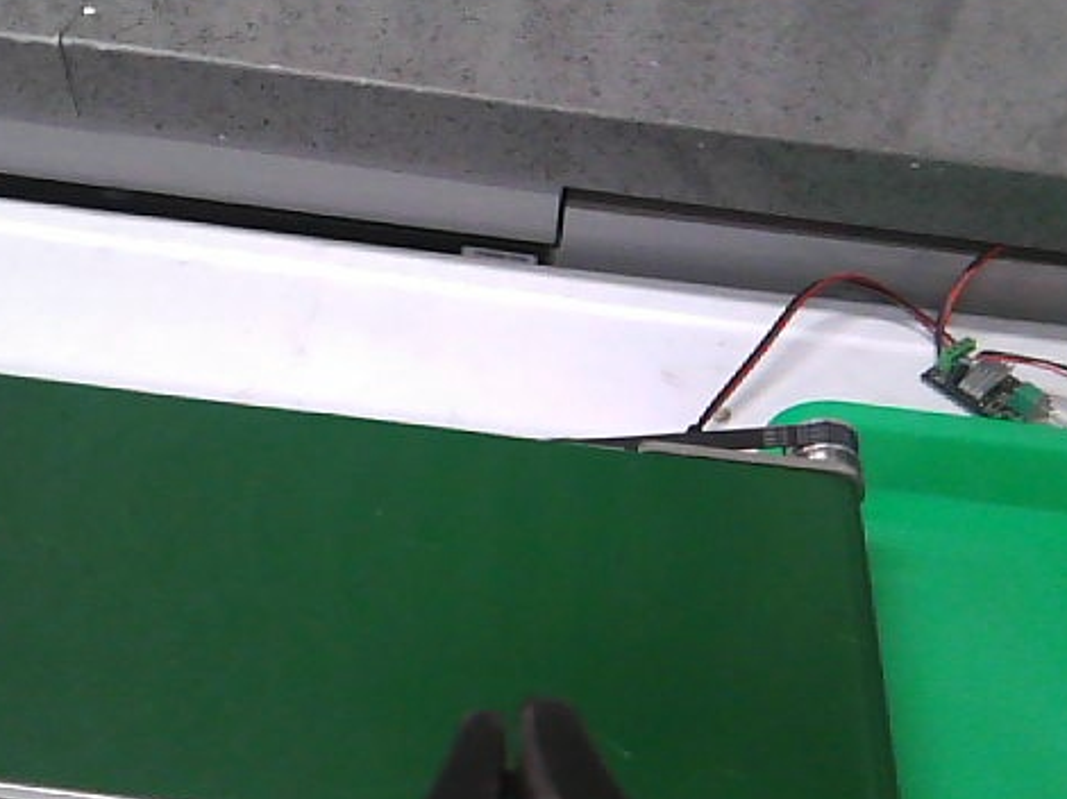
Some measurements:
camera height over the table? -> roughly 35.1 centimetres
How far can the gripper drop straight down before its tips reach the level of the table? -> roughly 24.2 centimetres
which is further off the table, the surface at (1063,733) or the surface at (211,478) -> the surface at (211,478)
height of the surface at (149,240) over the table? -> roughly 0.0 centimetres
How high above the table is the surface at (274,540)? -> roughly 6.7 centimetres
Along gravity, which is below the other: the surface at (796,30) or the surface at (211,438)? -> the surface at (211,438)
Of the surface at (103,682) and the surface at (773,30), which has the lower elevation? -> the surface at (103,682)
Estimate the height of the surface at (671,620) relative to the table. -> roughly 6.6 centimetres
